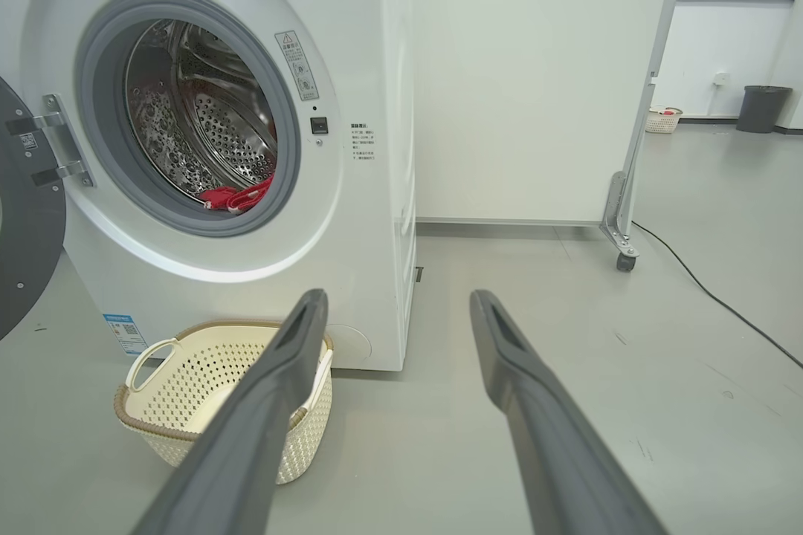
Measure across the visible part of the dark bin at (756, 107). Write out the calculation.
True size ≈ 22.6 cm
Edges: (742, 104), (780, 113)
Size in the image = √((780 - 742)² + (113 - 104)²) = 39 px
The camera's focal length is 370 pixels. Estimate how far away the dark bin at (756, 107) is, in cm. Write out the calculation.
Distance from the camera = focal length × true size / size in the image = 370 × 22.6 / 39 = 214.4 cm
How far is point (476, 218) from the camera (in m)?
1.120
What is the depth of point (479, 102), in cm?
93.9
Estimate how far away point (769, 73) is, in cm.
231.4
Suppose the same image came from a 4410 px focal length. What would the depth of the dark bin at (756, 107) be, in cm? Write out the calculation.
Distance from the camera = focal length × true size / size in the image = 4410 × 22.6 / 39 = 2555.5 cm
